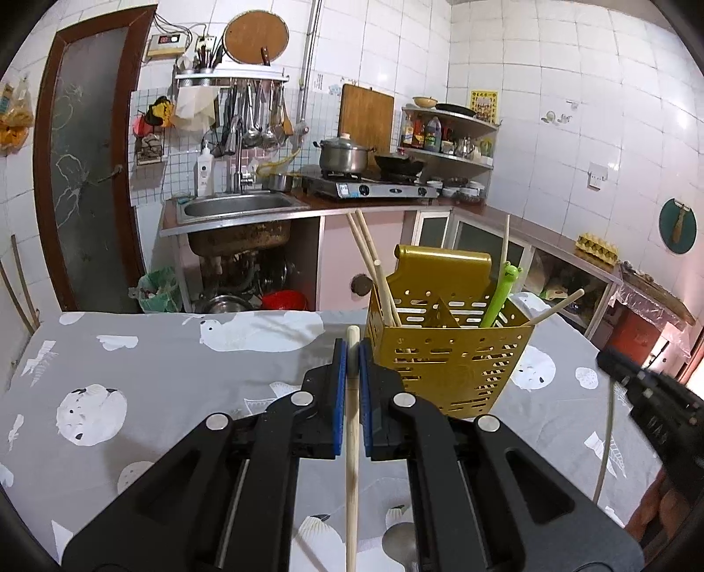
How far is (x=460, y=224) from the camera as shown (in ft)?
5.07

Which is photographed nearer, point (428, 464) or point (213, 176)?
point (428, 464)

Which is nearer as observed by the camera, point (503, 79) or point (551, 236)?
point (551, 236)

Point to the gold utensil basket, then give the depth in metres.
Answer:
(449, 352), 0.212 metres

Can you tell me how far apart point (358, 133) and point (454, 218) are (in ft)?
2.68

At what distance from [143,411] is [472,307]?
1.270 feet

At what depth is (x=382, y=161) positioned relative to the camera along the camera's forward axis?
1456 millimetres

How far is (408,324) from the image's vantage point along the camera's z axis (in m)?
0.29

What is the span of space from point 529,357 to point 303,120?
1510 mm

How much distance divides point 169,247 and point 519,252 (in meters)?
1.88

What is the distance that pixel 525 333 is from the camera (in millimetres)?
212

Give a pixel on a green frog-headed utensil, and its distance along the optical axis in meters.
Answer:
[500,298], 0.261 meters

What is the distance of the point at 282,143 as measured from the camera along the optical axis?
1311mm

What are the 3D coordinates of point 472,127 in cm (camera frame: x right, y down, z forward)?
(91.2, -115.4, 167.4)

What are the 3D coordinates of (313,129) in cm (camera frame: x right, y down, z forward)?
(-22.4, -88.0, 140.7)

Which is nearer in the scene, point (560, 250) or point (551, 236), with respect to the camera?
point (560, 250)

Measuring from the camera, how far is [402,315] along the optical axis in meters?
0.28

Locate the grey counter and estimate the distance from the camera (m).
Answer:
(154, 374), 0.253 m

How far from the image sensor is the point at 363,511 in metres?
0.17

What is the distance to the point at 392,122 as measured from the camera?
5.597ft
